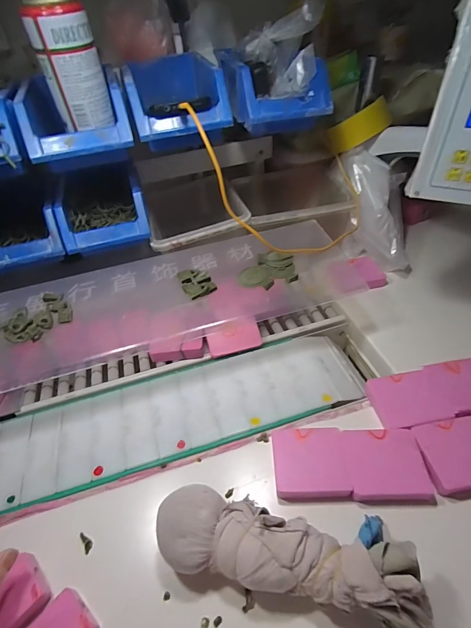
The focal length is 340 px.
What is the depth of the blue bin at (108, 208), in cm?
52.8
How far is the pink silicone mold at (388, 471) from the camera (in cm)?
35.8
